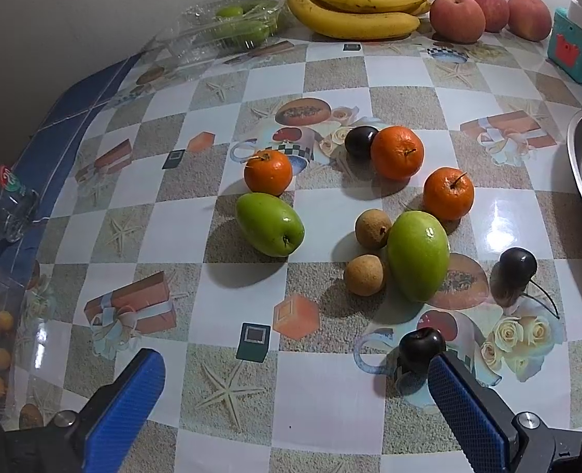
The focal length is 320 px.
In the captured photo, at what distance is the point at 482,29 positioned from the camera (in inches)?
11.15

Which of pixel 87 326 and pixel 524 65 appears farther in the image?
pixel 524 65

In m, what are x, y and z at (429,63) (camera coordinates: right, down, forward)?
(0.152, -0.195, 0.292)

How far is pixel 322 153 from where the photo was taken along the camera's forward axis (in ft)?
0.855

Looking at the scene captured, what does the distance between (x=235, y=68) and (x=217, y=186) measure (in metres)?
0.189

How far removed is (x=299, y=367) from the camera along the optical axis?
0.597ft

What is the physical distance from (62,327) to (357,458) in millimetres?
275

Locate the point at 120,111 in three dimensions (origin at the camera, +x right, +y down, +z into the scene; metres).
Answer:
(-0.236, -0.178, 0.374)

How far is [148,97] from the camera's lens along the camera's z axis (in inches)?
14.58

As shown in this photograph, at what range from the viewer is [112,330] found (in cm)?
22.3

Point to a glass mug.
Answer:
(1, 204)

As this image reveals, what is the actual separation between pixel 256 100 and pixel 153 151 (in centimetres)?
12.3

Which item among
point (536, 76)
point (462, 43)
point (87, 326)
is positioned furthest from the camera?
point (462, 43)

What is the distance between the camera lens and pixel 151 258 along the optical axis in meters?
0.249

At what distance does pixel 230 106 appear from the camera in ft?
1.046

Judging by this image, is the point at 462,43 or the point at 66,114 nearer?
the point at 462,43

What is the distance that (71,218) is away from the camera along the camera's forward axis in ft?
1.000

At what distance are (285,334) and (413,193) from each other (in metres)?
0.138
